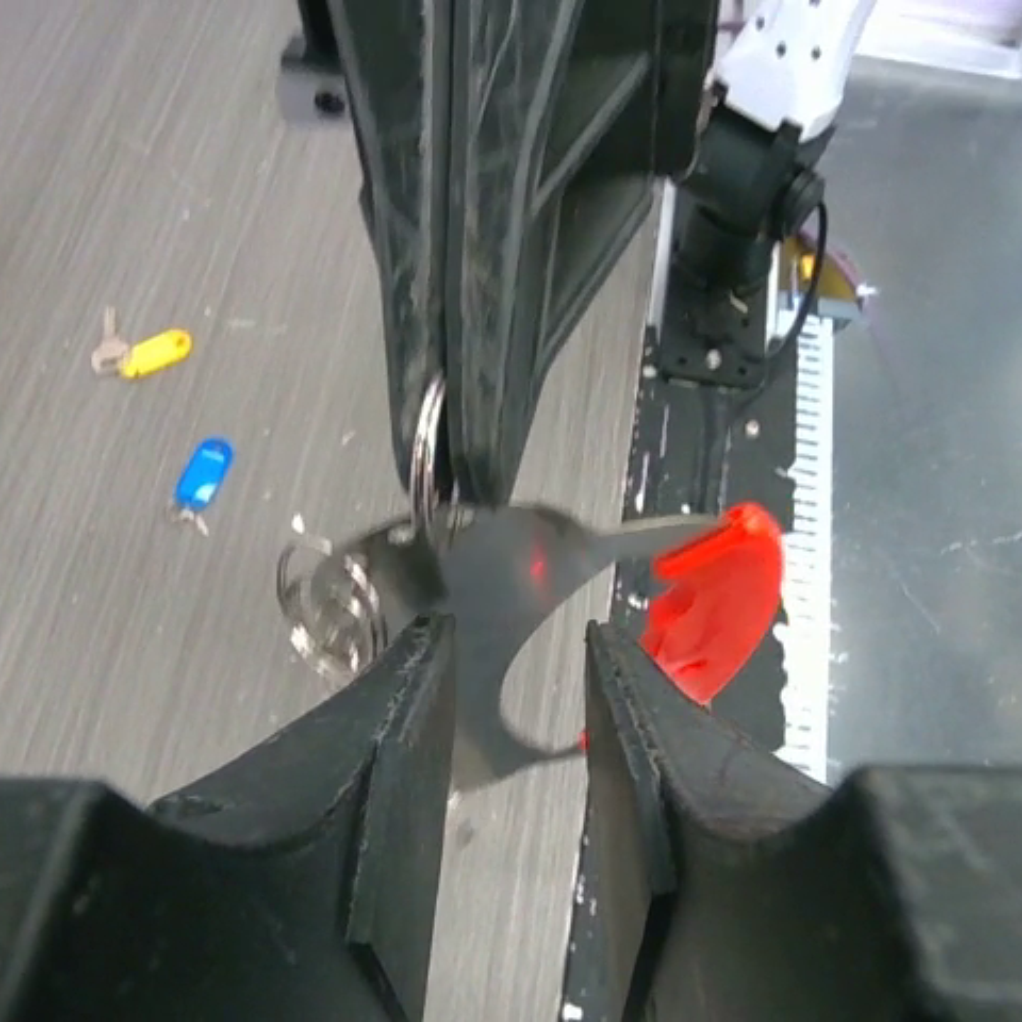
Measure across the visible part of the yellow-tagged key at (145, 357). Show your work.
Actual size: about 4.8 cm
Opposite edges: (119, 368), (190, 339)
Size in pixels = sqrt((190 - 119)^2 + (368 - 339)^2) = 77 px
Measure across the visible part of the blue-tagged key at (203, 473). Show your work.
Actual size: about 5.3 cm
Opposite edges: (188, 519), (216, 439)
Size in pixels = sqrt((216 - 188)^2 + (519 - 439)^2) = 85 px
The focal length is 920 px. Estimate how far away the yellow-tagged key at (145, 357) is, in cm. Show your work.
Depth = focal length * actual size / size in pixels = 920 * 4.8 / 77 = 57.4 cm
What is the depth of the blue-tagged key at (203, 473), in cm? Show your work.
Depth = focal length * actual size / size in pixels = 920 * 5.3 / 85 = 57.4 cm
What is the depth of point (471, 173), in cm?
11.1
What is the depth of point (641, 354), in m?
0.616
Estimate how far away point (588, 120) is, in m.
0.139
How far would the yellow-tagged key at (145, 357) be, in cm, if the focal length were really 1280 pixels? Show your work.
Depth = focal length * actual size / size in pixels = 1280 * 4.8 / 77 = 79.8 cm
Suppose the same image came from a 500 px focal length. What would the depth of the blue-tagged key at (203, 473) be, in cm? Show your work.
Depth = focal length * actual size / size in pixels = 500 * 5.3 / 85 = 31.2 cm
